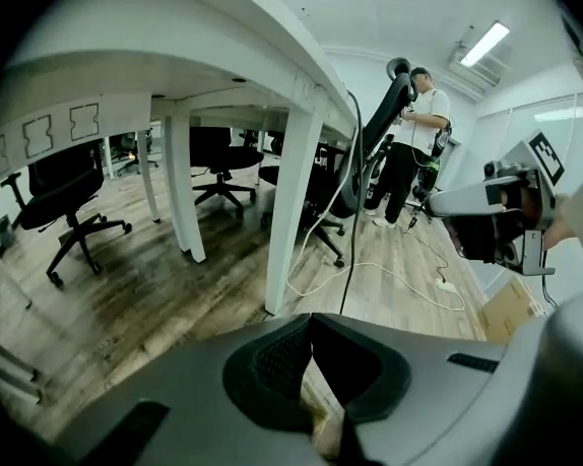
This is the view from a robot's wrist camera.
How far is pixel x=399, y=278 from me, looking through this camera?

88.2 cm

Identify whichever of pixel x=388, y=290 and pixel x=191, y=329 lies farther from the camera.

pixel x=388, y=290

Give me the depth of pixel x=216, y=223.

106.8 cm

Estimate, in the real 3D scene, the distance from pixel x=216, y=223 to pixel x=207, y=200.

42.9 cm

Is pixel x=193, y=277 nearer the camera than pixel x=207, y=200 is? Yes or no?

yes

